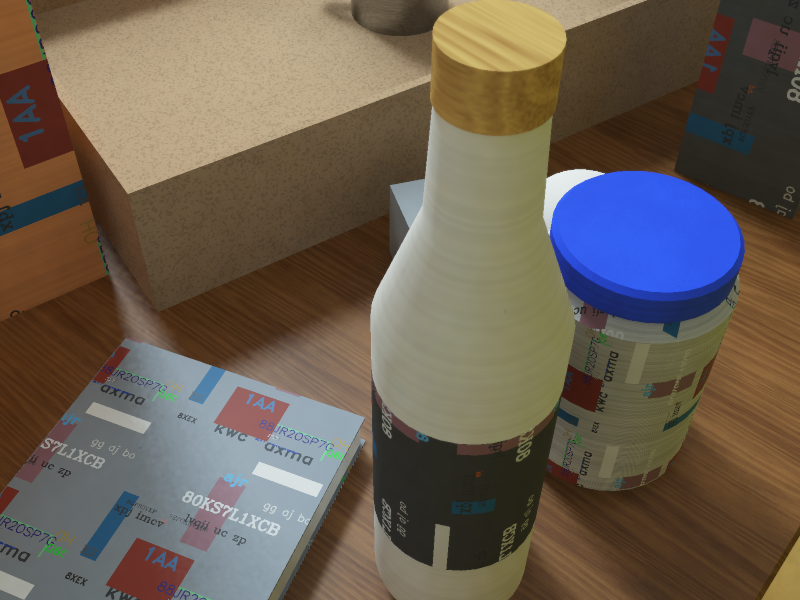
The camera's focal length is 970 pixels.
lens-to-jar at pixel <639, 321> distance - 32.8 cm.
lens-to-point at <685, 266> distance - 32.8 cm.
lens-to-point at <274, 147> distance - 44.8 cm.
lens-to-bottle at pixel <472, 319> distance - 25.4 cm.
